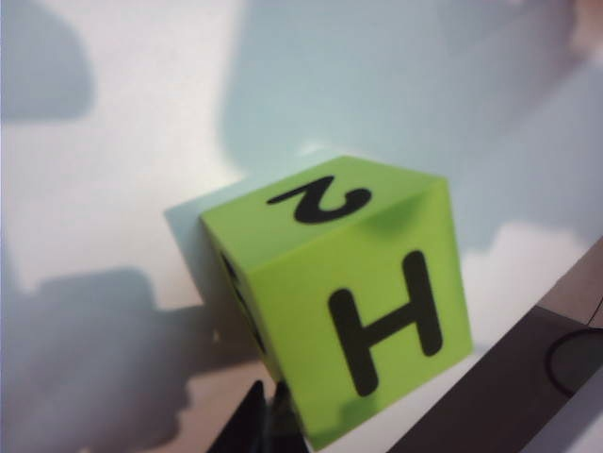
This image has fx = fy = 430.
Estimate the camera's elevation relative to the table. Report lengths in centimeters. 12.6 centimeters
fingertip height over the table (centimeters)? 4.8 centimeters
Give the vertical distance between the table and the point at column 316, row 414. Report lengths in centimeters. 5.2 centimeters
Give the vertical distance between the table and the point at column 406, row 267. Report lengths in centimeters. 5.2 centimeters
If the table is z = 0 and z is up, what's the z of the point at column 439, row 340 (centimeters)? 5.3 centimeters
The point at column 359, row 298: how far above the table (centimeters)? 5.2 centimeters
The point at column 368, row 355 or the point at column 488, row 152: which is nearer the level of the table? the point at column 488, row 152
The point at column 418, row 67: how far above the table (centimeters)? 0.0 centimeters
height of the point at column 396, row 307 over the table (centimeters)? 5.3 centimeters
